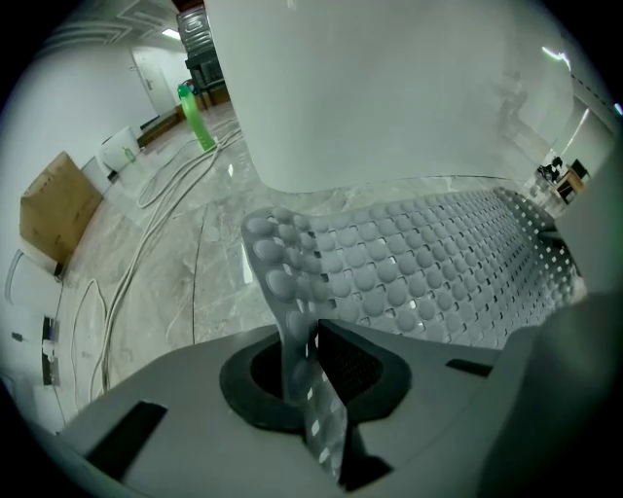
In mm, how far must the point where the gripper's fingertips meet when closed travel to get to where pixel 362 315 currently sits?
44

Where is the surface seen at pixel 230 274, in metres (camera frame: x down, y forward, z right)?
(0.035, 0.155, -0.097)

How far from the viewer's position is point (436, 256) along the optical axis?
148mm

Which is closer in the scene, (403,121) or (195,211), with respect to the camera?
(403,121)

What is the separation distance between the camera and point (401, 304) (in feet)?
0.416

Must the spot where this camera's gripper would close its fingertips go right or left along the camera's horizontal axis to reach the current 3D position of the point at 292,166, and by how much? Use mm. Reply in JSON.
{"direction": "left", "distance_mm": 36}

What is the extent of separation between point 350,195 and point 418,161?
5.63 inches

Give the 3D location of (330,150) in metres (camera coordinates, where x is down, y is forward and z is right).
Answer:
(-0.119, 0.164, 0.022)

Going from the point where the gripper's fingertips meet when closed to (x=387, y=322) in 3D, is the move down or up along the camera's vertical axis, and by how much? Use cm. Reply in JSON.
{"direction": "down", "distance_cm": 2.1}

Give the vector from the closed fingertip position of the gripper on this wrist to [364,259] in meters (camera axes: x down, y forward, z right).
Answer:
(-0.037, 0.044, 0.048)

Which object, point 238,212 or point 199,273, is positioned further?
point 238,212

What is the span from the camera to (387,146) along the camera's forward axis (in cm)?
17.0

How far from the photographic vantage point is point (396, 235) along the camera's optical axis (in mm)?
166

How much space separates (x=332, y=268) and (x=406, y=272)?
83 mm

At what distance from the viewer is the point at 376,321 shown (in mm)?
122

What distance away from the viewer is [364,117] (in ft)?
0.435

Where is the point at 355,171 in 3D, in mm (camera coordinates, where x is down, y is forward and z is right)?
(-109, 199, 63)

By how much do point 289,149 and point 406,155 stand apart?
0.181m

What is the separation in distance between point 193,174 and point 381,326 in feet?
1.571

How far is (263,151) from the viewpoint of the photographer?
0.169 m

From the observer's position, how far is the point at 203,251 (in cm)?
17.3

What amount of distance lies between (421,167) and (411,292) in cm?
22.9

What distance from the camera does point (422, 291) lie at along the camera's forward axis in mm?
131

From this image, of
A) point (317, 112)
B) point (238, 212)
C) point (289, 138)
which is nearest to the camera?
point (317, 112)

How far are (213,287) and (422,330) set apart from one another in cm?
23.1

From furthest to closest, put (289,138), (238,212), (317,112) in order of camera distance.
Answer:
(238,212), (289,138), (317,112)

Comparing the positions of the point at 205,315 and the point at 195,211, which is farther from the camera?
the point at 195,211
